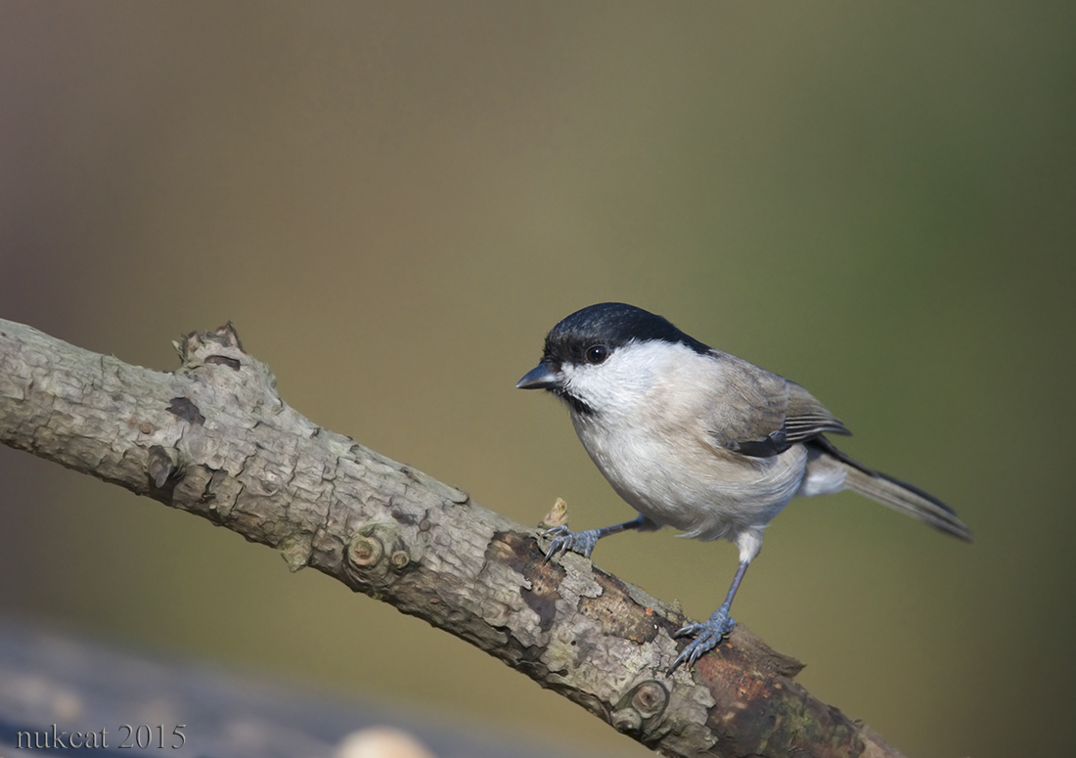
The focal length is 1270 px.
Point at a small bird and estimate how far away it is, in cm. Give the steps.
Pixel: (699, 442)
Endpoints: (541, 358), (970, 539)
Apparent size = √((970 − 541)² + (539 − 358)²) = 466 px
Physical size ≈ 10.2 cm
Depth = focal length × physical size / apparent size = 1270 × 10.2 / 466 = 27.8 cm
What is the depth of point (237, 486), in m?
0.22
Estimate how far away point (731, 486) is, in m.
0.28
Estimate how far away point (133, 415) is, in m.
0.21
